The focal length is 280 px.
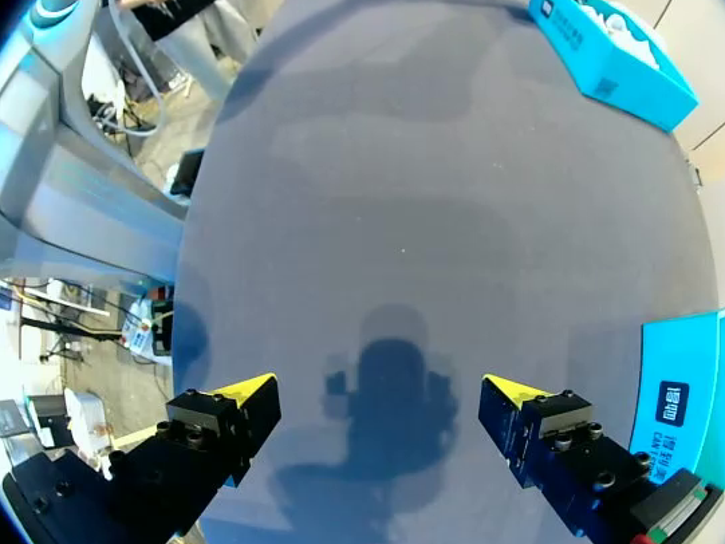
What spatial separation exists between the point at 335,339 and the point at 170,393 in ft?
4.462

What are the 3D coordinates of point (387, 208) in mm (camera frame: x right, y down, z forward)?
(28, -72, 312)

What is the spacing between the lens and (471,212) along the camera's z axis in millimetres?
299

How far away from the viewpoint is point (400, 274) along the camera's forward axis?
0.969 feet

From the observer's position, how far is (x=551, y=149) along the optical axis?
0.302m

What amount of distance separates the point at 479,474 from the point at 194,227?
0.480m

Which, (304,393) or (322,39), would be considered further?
(322,39)

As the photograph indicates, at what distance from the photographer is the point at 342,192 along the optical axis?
32.4 cm

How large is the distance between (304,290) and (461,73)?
1.321 feet

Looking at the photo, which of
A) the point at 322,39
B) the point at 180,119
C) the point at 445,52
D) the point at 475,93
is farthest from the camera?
the point at 180,119

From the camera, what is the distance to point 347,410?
0.895 feet

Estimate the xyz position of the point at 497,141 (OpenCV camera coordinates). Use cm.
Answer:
(17.6, -17.5, 31.4)

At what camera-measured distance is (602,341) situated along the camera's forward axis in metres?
0.245

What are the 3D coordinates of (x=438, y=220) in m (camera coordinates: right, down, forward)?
(0.084, -0.058, 0.302)

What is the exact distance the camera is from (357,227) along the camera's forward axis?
31.2 centimetres

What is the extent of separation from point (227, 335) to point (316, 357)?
117mm

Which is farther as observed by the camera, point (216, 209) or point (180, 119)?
point (180, 119)

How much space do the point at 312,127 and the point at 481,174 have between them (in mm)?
233

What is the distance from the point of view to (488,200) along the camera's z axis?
0.299 metres

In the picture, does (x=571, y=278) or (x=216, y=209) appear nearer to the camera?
(x=571, y=278)

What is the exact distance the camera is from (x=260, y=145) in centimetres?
35.8

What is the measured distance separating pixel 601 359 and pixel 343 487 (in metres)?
0.345

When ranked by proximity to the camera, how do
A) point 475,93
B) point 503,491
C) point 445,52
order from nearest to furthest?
point 503,491 → point 475,93 → point 445,52
